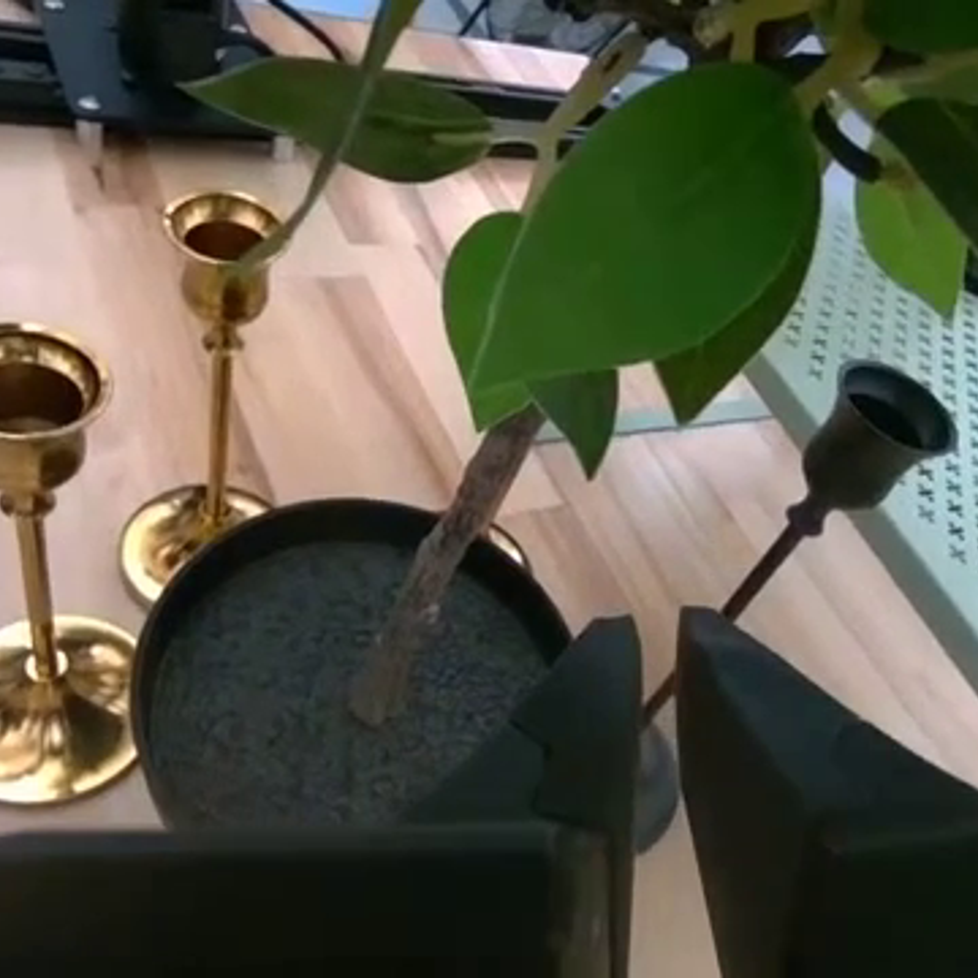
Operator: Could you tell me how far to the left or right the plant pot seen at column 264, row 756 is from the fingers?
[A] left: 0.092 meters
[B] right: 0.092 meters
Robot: A
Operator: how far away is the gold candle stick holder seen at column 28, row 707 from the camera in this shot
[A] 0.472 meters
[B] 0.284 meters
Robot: B
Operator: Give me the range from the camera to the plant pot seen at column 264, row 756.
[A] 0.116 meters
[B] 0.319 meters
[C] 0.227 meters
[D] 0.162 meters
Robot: C
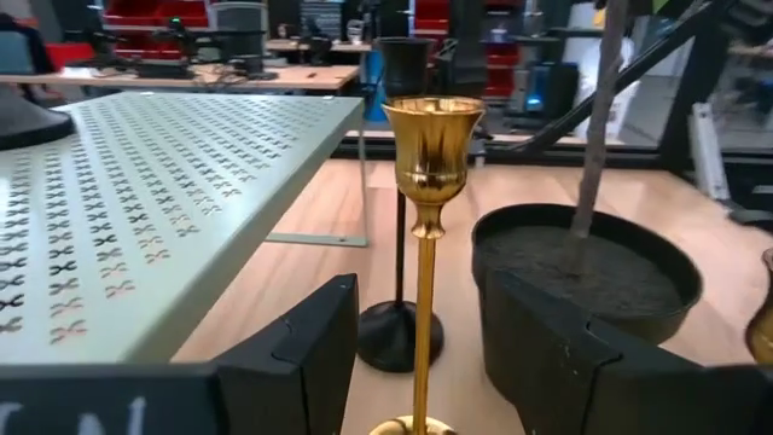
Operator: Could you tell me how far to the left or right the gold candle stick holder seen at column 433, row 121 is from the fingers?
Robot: right: 0.002 meters
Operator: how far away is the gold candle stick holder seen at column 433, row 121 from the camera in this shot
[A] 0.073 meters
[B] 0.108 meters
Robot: B
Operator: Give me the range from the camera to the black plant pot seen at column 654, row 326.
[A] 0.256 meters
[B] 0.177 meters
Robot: B
